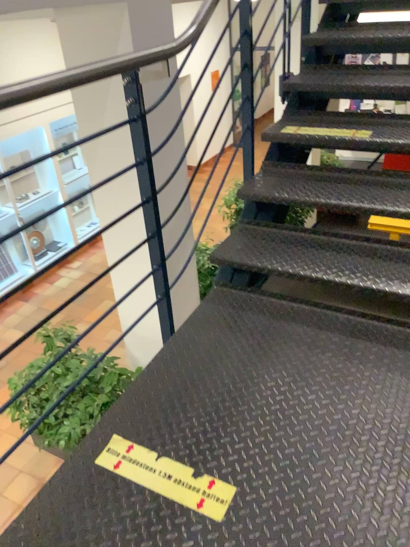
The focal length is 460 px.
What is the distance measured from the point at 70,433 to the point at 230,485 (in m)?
2.38

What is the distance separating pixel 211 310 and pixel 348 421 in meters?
0.73

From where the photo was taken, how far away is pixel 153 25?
276 cm

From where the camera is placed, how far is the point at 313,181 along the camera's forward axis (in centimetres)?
211

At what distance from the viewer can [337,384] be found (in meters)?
1.48

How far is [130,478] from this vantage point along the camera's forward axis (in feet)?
4.10

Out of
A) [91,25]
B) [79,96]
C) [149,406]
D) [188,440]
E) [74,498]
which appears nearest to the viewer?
[74,498]

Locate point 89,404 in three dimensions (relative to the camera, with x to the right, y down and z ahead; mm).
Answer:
(-818, 974, 3256)

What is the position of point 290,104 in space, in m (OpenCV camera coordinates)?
(0.46, -0.87, 2.43)

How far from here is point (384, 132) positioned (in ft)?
6.93

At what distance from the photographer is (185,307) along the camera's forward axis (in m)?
3.76

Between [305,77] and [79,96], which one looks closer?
[305,77]

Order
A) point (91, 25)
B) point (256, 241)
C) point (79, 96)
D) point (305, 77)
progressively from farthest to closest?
point (79, 96) → point (91, 25) → point (305, 77) → point (256, 241)

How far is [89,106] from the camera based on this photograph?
10.2ft

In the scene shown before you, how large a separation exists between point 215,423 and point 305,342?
0.49 meters

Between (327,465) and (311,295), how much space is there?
28.5 inches

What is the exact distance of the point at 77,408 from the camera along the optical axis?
10.8 ft

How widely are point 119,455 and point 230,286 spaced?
0.87 m

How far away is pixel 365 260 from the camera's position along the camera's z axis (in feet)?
5.86

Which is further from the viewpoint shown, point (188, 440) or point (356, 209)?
point (356, 209)

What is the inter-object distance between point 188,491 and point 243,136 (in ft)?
5.18

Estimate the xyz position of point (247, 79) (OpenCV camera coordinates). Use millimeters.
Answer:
(199, -861, 2080)

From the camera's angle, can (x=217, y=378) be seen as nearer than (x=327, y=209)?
Yes
